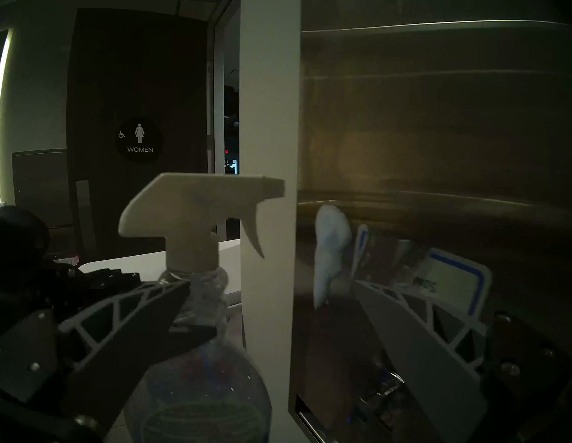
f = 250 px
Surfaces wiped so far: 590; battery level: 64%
Pixel (262, 357) or pixel (198, 76): which one is nearer the camera?
Answer: Pixel (262, 357).
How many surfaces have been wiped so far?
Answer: So far, 590 surfaces have been wiped.
please estimate depth for pixel (98, 239)
Measure in cm.
Answer: Estimated at 141.6 centimetres.
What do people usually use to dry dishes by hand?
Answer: A dish towel
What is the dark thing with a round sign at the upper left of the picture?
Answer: A women's restroom door
Tell me if the nozzle @ (199, 202) is farther away than pixel (320, 197).
Answer: No.
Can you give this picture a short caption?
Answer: Robot gripper at a spray bottle
Say which is more distant from the camera: pixel (114, 195) or pixel (375, 236).
Answer: I think pixel (114, 195).
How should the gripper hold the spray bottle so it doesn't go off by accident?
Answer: Grip it around the neck or body and keep clear of the trigger.
